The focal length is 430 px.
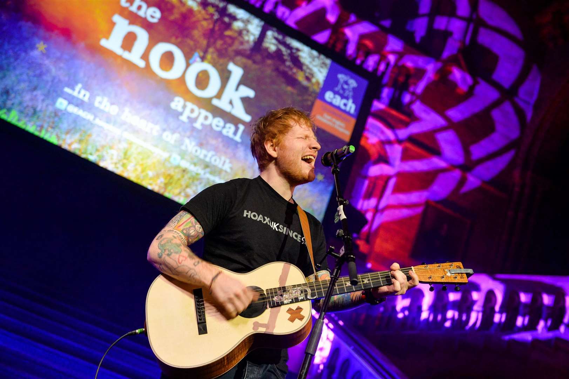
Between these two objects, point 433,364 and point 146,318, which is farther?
point 433,364

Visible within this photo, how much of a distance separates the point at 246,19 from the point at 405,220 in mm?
6836

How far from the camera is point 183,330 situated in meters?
2.15

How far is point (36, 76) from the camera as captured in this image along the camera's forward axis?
490 centimetres

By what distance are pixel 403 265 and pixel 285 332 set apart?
8.55 meters

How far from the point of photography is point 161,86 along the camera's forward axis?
5316mm

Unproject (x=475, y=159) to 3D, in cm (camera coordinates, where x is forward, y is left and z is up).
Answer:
(1164, -519, 80)

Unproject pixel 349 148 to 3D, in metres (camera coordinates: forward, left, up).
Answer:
(2.28, -0.34, 0.22)

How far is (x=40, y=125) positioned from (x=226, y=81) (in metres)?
2.24

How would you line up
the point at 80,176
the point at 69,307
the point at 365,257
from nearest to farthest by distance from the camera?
the point at 69,307
the point at 80,176
the point at 365,257

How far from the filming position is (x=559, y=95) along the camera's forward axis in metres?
11.1

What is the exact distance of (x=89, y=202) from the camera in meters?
5.27

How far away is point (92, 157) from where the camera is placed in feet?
16.3

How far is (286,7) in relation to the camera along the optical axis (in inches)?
371

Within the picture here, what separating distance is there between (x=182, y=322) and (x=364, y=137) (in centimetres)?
881

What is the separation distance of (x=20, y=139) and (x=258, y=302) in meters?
4.06

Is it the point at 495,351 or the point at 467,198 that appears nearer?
the point at 495,351

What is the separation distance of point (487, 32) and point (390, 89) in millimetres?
3417

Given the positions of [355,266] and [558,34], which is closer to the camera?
[355,266]

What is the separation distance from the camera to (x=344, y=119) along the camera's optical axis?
601 cm

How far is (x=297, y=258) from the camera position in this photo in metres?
2.59

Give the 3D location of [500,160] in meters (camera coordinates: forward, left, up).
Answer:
(11.73, -5.90, 0.80)

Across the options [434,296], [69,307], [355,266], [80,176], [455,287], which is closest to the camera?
[355,266]
